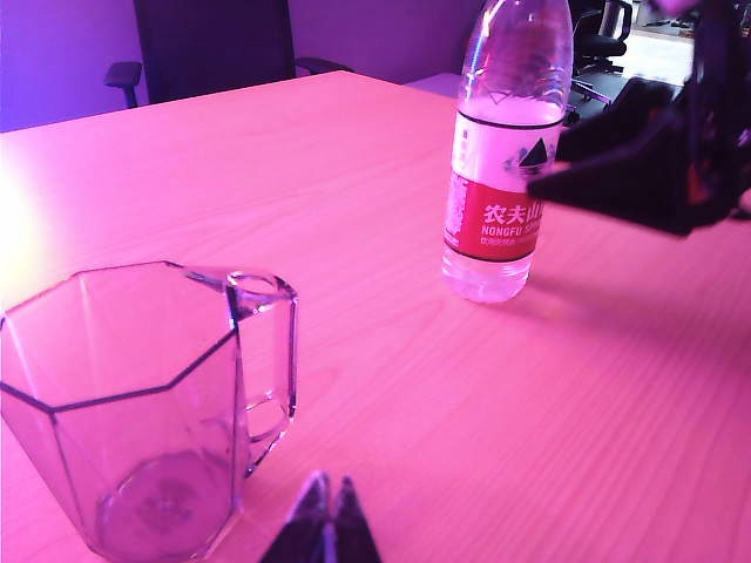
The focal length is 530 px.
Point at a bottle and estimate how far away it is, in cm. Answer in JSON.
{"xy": [514, 87], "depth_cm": 28.7}
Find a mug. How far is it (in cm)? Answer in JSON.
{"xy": [178, 345], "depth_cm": 23.1}
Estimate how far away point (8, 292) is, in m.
0.369
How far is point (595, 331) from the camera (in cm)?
36.0
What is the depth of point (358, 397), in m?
0.300
